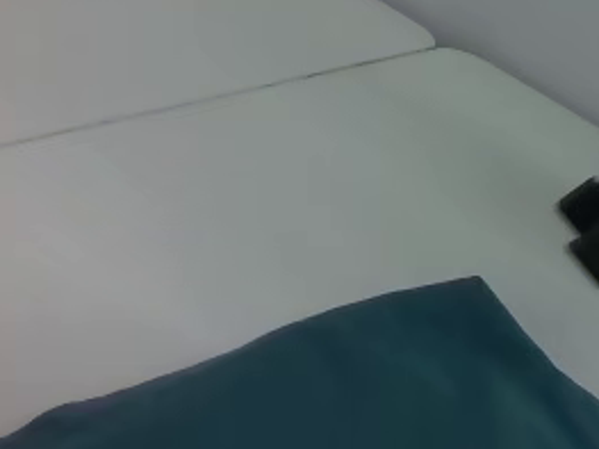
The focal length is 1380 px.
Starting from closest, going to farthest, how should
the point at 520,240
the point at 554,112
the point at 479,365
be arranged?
1. the point at 479,365
2. the point at 520,240
3. the point at 554,112

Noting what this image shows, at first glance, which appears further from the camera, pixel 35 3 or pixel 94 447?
pixel 35 3

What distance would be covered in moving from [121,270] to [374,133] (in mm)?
233

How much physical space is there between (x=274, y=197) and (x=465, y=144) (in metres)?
0.172

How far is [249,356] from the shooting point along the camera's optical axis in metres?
0.513

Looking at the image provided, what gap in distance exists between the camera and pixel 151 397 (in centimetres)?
47.5

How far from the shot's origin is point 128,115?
65.2 centimetres

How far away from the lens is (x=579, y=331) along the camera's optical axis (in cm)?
62.2

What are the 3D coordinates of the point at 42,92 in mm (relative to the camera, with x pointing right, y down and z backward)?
(-115, -60, -640)

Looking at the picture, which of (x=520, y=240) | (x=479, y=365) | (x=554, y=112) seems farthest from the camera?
(x=554, y=112)

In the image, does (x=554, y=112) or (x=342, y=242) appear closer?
(x=342, y=242)

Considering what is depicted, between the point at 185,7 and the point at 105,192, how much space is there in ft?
0.779

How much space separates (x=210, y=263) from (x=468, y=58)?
15.14 inches

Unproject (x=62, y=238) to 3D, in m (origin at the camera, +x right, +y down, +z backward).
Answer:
(-0.089, 0.005, -0.543)

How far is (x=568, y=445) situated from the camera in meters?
0.534

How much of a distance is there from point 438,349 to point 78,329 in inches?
5.56

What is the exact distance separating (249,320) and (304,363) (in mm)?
32

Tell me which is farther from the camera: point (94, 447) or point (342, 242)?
point (342, 242)

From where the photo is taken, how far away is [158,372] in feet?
1.609

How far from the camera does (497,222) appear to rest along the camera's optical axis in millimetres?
693

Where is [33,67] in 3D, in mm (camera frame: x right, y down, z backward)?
(-123, -74, -660)

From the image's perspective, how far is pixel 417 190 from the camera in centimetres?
69.3

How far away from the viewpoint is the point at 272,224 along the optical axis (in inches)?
23.98
